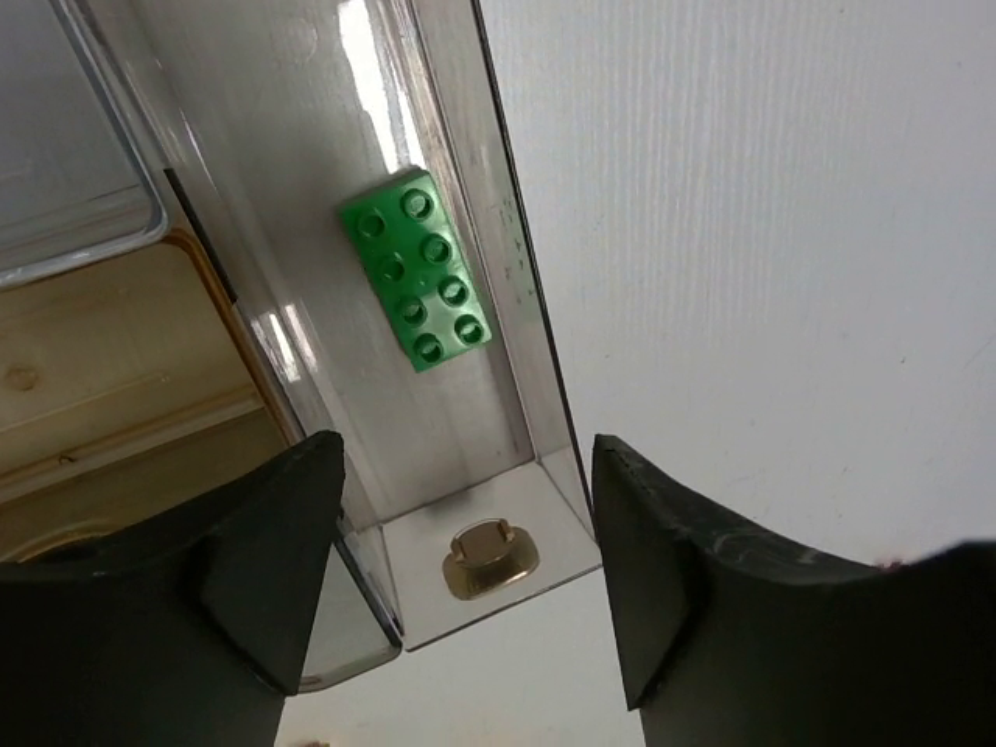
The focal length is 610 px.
Input: Along the gripper's pointing direction, how far is the fingertip plane from the small green square plastic brick?
Output: 3.3 inches.
Input: For alignment with the small green square plastic brick, would you move the gripper left or right?
Output: Left.
